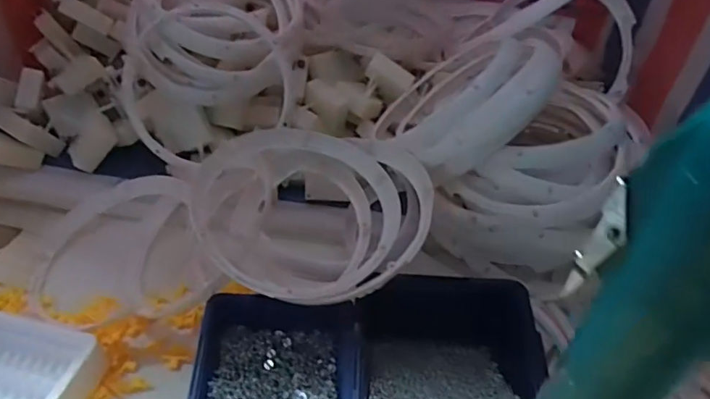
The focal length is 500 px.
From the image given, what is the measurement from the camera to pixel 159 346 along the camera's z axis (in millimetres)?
448

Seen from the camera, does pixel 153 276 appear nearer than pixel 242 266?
No

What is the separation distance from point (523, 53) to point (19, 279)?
0.536 meters

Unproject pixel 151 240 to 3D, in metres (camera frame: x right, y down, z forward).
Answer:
(-0.213, 0.043, 0.525)

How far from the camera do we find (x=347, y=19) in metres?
0.700

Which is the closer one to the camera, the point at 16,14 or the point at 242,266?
the point at 242,266

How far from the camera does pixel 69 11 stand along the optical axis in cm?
60.4

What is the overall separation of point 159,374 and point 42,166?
0.304 m

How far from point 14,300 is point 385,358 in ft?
1.169

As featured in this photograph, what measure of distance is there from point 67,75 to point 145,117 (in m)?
0.114

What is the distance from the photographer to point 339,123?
0.621 m

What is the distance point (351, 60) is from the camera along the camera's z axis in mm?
683

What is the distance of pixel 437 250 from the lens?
520 mm

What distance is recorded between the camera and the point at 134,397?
0.411 m

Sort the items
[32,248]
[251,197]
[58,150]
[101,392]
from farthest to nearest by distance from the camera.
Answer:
[58,150]
[32,248]
[251,197]
[101,392]

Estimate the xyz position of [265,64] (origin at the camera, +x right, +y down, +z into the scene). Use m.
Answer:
(-0.103, -0.155, 0.575)

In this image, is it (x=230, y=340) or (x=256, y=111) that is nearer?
(x=230, y=340)

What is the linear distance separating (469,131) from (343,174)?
131mm

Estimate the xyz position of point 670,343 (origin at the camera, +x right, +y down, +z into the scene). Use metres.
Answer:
(0.088, 0.040, 0.141)

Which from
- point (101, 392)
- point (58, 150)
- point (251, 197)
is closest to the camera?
point (101, 392)

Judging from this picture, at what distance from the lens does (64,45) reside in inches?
24.63

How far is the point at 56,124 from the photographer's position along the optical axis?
2.000ft

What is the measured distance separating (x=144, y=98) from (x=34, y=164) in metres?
0.141
